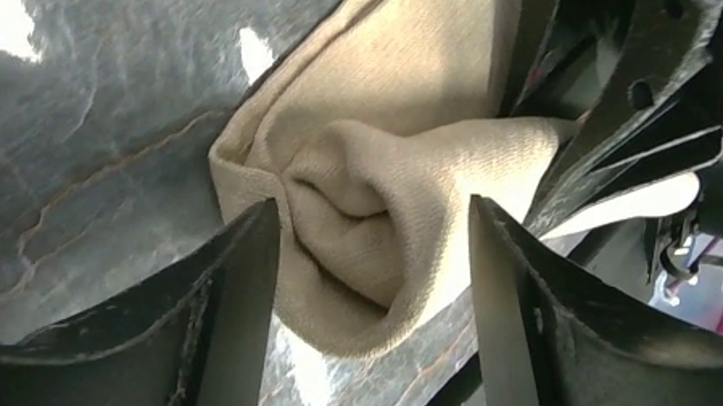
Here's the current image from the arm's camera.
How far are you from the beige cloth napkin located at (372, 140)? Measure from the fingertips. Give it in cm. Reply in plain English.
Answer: Straight-line range from the fingertips to the beige cloth napkin: 2.4 cm.
